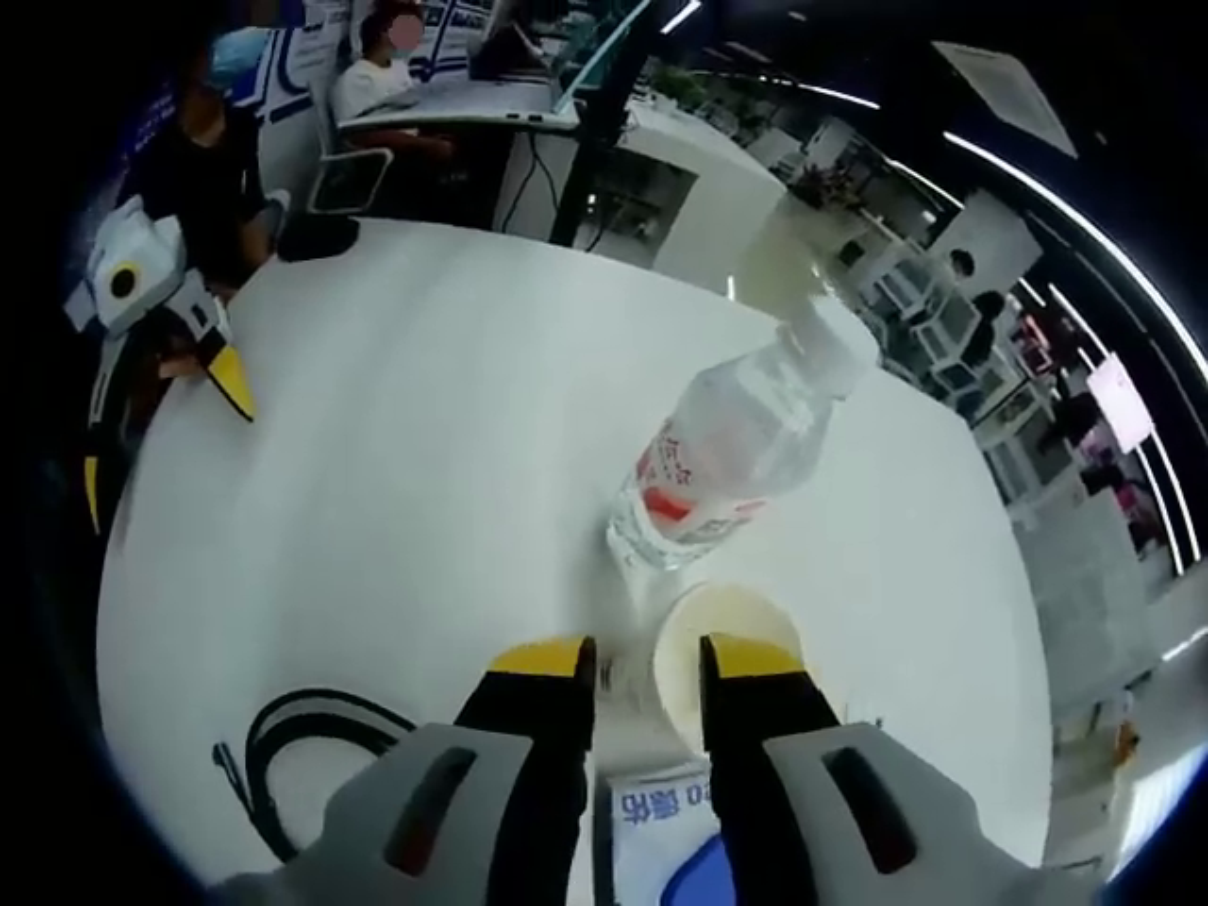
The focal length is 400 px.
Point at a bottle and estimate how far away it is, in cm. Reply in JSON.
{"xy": [740, 442], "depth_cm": 13.9}
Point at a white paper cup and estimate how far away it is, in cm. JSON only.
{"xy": [652, 678], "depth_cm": 12.3}
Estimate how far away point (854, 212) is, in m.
3.732
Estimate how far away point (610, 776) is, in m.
0.159
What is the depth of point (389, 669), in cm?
15.0
